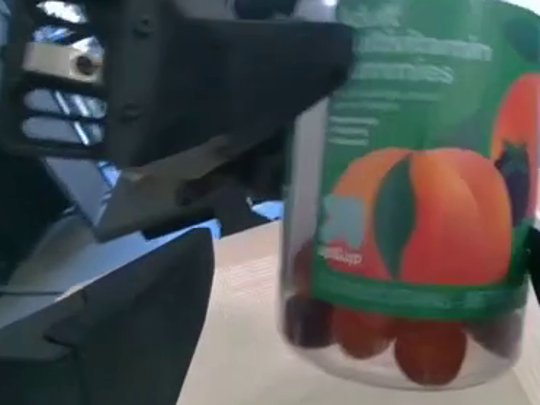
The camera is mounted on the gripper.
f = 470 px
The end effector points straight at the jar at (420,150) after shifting 6 mm right and 26 mm up.
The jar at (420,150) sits 92 mm from the camera.
